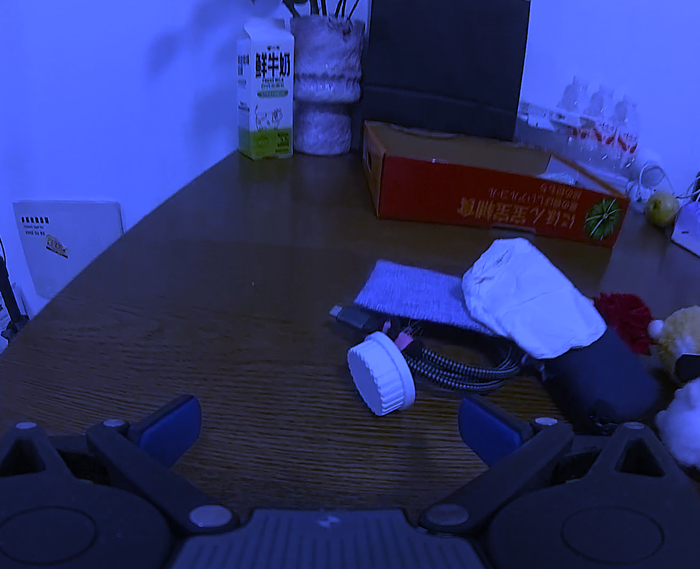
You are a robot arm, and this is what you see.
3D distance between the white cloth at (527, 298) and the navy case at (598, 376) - 0.067 metres
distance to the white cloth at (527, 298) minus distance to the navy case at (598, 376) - 0.042 metres
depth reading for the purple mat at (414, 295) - 0.273 metres
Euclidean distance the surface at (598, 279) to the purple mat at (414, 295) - 0.235 metres
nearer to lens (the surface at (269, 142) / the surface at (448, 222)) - the surface at (448, 222)
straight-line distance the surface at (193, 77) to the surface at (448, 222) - 0.608 metres
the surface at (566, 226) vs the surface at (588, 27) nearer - the surface at (566, 226)
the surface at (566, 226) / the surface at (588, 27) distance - 0.500 metres
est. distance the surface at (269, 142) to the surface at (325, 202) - 0.225 metres
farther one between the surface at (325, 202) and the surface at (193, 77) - the surface at (193, 77)
